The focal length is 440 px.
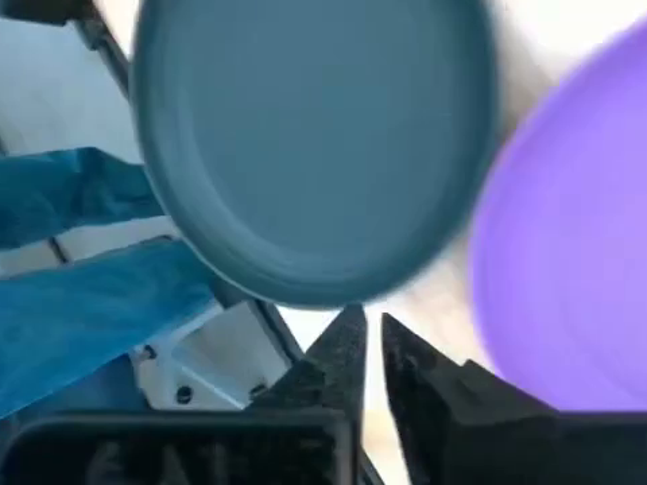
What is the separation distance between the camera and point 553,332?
183 mm

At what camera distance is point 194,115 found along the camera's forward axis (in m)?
0.254

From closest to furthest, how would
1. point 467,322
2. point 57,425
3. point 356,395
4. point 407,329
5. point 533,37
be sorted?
1. point 57,425
2. point 356,395
3. point 407,329
4. point 533,37
5. point 467,322

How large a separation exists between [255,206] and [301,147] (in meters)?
0.046

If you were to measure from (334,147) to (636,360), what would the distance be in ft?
0.517

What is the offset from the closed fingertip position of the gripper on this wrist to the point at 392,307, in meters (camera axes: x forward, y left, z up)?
(0.118, -0.026, -0.015)

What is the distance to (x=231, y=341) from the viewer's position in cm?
136.0

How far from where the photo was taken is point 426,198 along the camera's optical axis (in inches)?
7.75

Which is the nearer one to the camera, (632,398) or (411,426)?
(411,426)

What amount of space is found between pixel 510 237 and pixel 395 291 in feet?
0.187

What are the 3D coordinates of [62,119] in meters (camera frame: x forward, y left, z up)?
(1.569, 0.941, 0.445)

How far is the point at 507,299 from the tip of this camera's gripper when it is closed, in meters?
0.103

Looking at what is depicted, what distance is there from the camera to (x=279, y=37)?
0.711 ft

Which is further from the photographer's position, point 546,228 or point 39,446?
point 546,228

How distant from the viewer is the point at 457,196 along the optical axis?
7.41 inches

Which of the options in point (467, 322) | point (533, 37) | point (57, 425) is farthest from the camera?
point (467, 322)

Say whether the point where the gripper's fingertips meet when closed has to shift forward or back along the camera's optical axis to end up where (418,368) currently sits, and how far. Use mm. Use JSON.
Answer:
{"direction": "back", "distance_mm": 37}

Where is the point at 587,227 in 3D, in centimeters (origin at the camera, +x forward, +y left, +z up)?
(17.1, -10.3, 0.6)

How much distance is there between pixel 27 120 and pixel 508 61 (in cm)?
197.4

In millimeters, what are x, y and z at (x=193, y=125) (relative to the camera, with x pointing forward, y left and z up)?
(256, 76, 68)

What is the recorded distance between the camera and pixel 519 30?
16.9 cm

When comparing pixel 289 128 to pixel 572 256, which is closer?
pixel 572 256

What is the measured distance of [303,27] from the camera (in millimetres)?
208

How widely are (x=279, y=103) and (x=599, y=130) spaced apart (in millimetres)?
144

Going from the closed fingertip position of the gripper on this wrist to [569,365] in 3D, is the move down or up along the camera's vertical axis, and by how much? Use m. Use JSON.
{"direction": "down", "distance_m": 0.032}

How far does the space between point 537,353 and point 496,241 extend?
0.172 ft

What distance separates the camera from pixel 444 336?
8.57 inches
